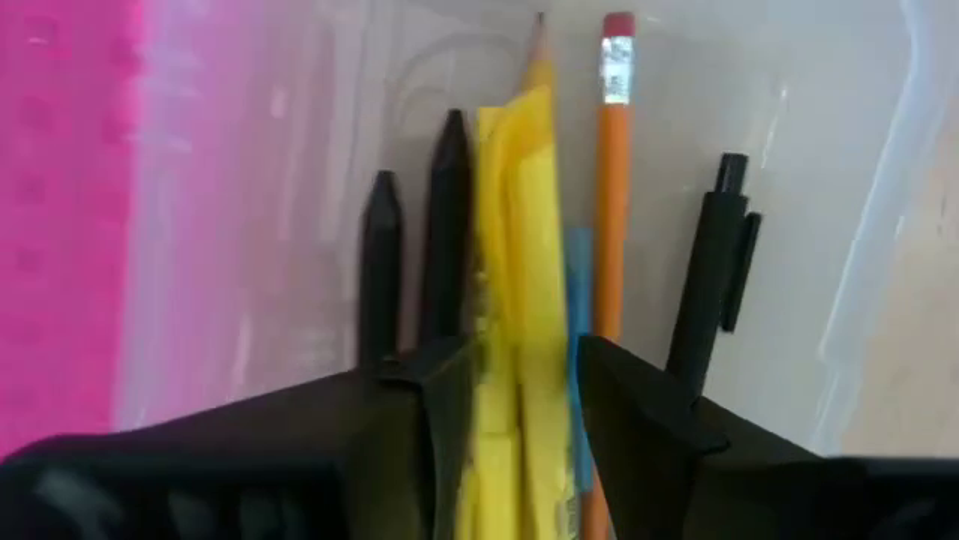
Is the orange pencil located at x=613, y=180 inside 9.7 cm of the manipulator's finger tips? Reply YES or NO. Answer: YES
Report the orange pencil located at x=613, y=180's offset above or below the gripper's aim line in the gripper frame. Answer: up: 3.8 cm
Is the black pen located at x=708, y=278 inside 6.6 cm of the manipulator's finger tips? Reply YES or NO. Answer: YES
